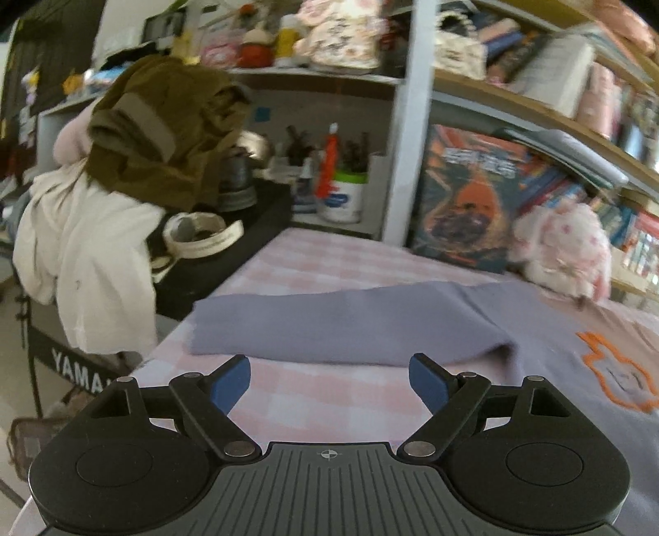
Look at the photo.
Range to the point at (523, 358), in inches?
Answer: That's 9.8in.
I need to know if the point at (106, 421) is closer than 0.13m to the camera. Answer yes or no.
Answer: Yes
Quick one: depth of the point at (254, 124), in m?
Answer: Its depth is about 0.752m.
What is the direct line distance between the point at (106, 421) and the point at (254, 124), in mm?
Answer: They're about 854mm apart.
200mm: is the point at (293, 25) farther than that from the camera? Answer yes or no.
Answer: Yes
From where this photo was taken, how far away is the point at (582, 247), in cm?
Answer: Maybe 40.2cm.
